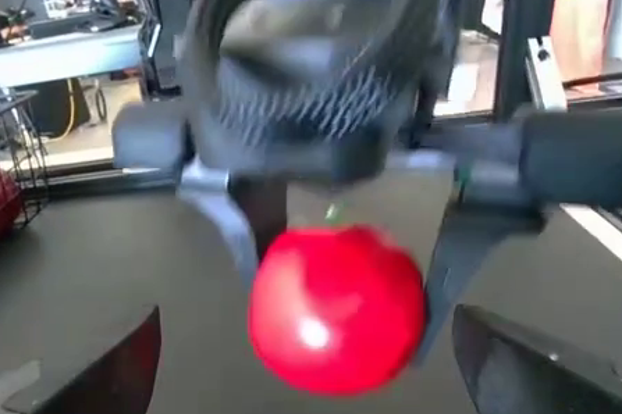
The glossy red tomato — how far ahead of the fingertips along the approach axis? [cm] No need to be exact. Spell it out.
four centimetres
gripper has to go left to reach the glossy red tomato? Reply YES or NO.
NO
